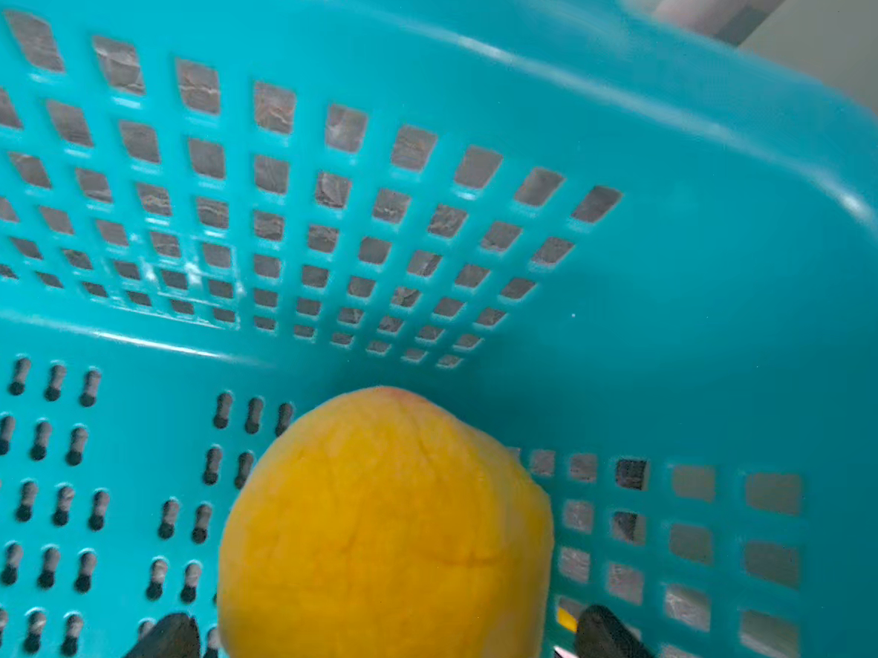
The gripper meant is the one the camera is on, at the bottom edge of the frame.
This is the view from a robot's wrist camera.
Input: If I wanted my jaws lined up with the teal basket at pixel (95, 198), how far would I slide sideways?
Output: Left by 0.059 meters
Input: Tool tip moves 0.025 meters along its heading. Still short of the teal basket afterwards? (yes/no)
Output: Yes
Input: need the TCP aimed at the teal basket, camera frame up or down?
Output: Up
